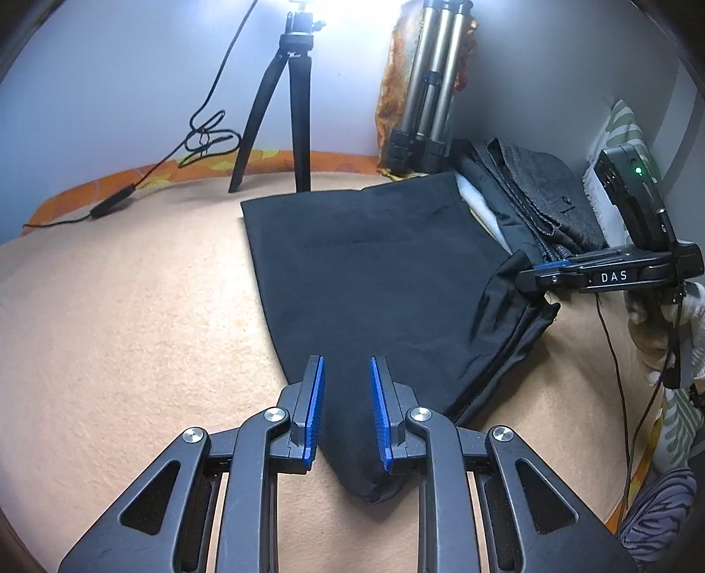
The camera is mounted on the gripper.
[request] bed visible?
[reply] Yes
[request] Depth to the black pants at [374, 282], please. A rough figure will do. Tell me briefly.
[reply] About 8 in.
